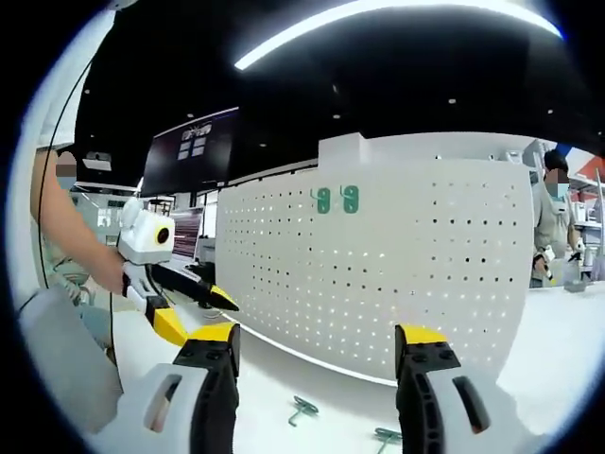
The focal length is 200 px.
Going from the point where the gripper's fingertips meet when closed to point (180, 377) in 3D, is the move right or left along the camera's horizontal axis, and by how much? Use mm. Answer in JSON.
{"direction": "left", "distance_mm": 57}

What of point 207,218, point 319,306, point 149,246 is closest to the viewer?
point 149,246

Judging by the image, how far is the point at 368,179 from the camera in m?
0.297

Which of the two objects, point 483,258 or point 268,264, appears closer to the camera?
point 483,258

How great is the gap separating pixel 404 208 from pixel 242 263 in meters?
0.379

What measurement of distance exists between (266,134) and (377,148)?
185.8cm

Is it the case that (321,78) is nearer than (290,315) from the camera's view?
No

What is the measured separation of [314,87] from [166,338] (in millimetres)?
2774

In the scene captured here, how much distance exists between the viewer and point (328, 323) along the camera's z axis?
329 millimetres

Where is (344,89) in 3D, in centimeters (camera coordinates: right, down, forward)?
(38.7, -182.7, 206.4)

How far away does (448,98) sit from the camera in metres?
1.673

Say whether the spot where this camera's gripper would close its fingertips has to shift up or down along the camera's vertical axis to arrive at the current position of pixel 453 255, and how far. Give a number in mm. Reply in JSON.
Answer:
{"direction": "up", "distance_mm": 23}

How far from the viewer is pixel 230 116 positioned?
2.202ft

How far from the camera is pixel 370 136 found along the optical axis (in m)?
2.819

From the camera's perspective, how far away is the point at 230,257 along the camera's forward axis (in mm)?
496

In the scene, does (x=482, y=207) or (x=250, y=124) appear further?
(x=250, y=124)

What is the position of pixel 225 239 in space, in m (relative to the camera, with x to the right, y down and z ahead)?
(-0.243, 0.020, 0.510)

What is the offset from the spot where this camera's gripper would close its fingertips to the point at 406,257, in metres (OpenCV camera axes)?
(0.121, -0.019, 0.135)

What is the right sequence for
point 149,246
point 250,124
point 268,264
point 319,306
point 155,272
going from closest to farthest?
point 149,246
point 155,272
point 319,306
point 268,264
point 250,124

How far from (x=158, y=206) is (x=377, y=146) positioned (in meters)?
4.827

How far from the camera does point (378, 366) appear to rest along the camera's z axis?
0.895 feet

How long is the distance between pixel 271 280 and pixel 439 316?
322mm

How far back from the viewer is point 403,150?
2.504m

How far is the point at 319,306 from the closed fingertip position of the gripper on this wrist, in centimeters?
22.8

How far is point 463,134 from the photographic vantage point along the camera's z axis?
6.422ft

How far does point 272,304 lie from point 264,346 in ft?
0.353

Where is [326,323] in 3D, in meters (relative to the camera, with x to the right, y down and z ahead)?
(0.022, 0.164, 0.332)
